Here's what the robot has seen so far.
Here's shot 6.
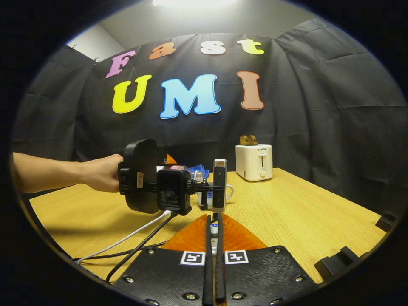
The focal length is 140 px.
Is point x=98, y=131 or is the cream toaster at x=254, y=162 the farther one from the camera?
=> point x=98, y=131
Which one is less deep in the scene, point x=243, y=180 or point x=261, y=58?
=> point x=243, y=180
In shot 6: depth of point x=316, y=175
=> 53.2 centimetres
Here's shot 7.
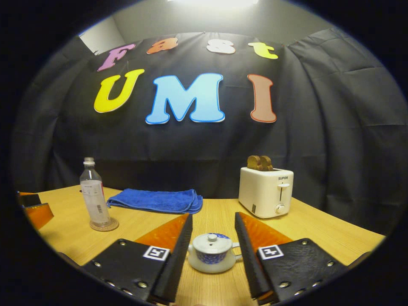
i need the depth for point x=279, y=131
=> 58.9 centimetres
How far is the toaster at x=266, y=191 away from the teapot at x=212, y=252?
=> 26.0 centimetres
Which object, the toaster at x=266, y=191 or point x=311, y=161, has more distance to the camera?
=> point x=311, y=161
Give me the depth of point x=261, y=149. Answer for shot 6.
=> 50.1 centimetres
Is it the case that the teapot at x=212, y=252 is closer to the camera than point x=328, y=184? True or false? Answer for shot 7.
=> true
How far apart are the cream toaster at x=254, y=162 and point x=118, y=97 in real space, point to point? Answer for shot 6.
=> 95.5 centimetres
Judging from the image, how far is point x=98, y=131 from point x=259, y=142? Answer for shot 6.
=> 107.0 centimetres
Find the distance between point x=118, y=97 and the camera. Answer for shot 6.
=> 73.8 centimetres
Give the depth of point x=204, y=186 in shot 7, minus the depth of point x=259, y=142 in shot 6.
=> -17.0 centimetres
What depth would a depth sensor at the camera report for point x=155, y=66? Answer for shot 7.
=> 58.0 centimetres
